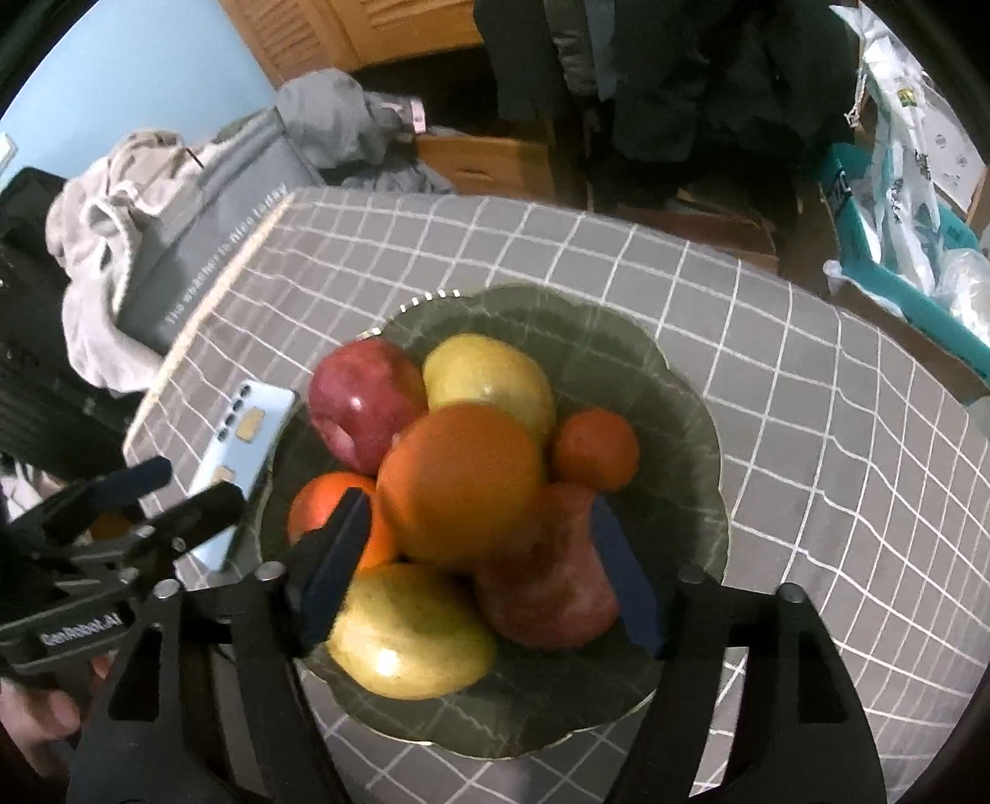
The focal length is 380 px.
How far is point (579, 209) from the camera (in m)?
0.72
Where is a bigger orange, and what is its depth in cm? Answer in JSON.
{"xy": [462, 478], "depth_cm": 14.5}
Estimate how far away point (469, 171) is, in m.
0.71
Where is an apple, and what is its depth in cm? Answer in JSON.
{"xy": [365, 389], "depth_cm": 18.1}
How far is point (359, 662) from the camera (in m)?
0.13
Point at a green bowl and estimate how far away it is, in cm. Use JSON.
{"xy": [596, 359], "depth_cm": 19.9}
